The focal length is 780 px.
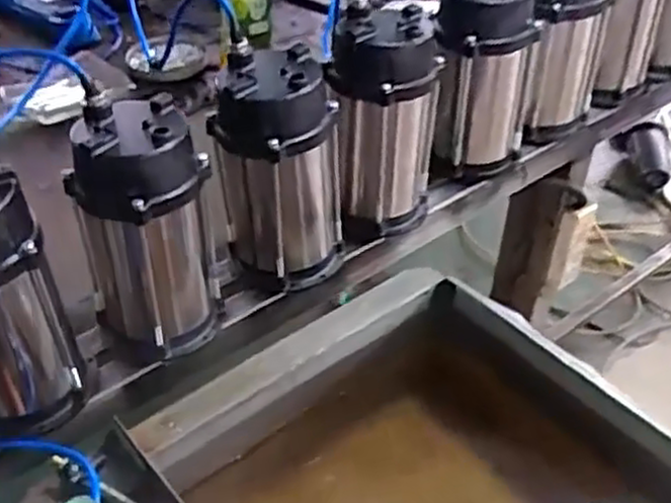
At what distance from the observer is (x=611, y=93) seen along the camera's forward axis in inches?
48.07

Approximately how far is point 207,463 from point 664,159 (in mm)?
1895

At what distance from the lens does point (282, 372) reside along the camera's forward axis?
82.6 centimetres

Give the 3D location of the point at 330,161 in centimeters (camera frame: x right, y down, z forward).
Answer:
(-0.7, -9.6, 84.2)

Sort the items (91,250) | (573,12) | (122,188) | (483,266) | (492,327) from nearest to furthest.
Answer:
(122,188) → (91,250) → (492,327) → (573,12) → (483,266)

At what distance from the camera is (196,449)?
2.582ft

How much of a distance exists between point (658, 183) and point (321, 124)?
1786 mm

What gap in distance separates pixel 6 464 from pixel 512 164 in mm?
744

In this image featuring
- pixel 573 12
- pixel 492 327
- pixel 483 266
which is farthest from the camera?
pixel 483 266

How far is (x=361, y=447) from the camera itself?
3.054 ft

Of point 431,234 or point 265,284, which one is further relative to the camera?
point 431,234

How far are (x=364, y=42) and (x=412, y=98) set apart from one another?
3.24 inches

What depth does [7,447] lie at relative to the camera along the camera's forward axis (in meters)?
0.738

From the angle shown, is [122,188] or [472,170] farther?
[472,170]

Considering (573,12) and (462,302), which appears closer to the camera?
(462,302)

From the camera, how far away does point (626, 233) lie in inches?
84.27

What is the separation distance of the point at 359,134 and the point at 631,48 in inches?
19.79

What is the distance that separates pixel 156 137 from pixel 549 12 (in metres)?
0.566

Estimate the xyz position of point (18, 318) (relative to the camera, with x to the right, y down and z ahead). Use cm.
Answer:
(-30.8, 6.5, 73.3)

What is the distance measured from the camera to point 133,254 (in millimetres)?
740

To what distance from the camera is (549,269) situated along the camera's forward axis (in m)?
1.350

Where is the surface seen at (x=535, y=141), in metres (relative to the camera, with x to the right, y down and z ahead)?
(0.284, -0.157, 1.144)

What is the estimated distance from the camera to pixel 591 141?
1215 millimetres
